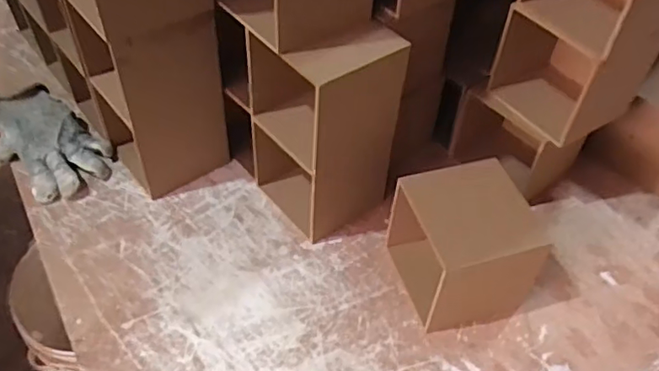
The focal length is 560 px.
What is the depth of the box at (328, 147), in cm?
59.0
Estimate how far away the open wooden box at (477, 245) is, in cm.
55.8
